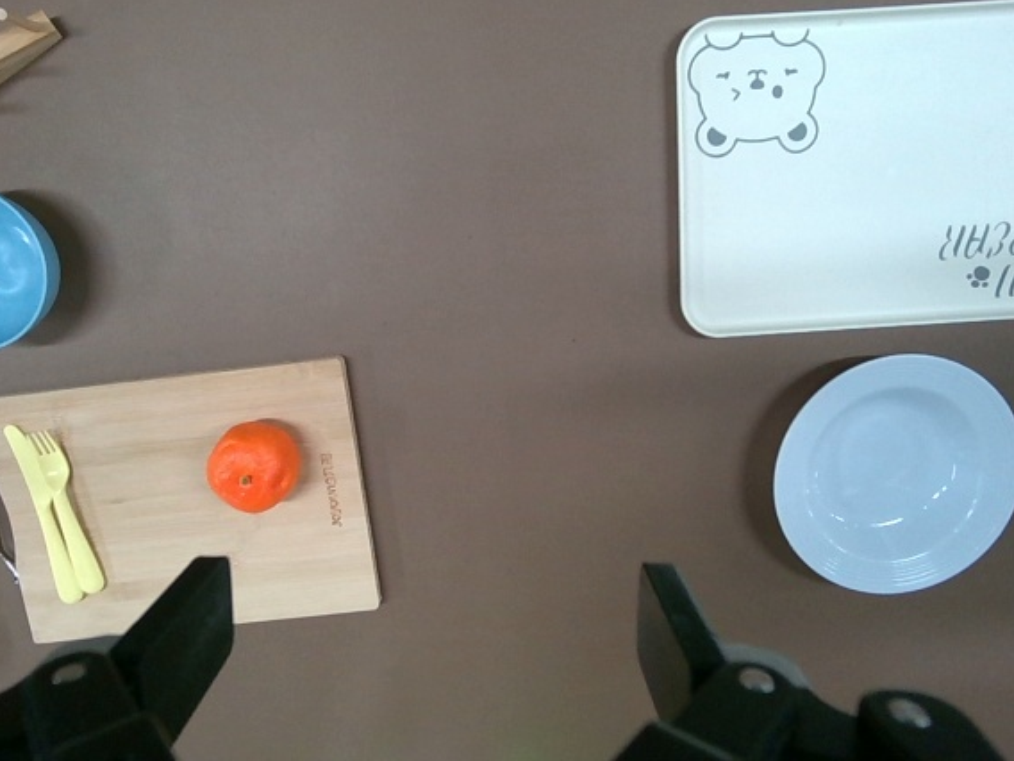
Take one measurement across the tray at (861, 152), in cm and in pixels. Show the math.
Real size ≈ 26.8 cm
Edge pixels: (854, 10), (874, 326)
Apparent size = √((874 - 854)² + (326 - 10)²) = 317 px
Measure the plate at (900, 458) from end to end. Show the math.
Real size ≈ 22.1 cm
Edge pixels: (809, 564), (989, 384)
Apparent size = √((989 - 809)² + (564 - 384)²) = 255 px
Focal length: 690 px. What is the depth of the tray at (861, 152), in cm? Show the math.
Distance from the camera = focal length × real size / apparent size = 690 × 26.8 / 317 = 58.3 cm
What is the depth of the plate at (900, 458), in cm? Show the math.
Distance from the camera = focal length × real size / apparent size = 690 × 22.1 / 255 = 59.8 cm
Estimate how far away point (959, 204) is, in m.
0.59
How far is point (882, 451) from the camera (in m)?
0.63
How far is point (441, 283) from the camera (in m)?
0.61
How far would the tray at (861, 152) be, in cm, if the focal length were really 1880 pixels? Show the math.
Distance from the camera = focal length × real size / apparent size = 1880 × 26.8 / 317 = 158.9 cm
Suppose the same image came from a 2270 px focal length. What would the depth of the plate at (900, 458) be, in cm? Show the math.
Distance from the camera = focal length × real size / apparent size = 2270 × 22.1 / 255 = 196.7 cm
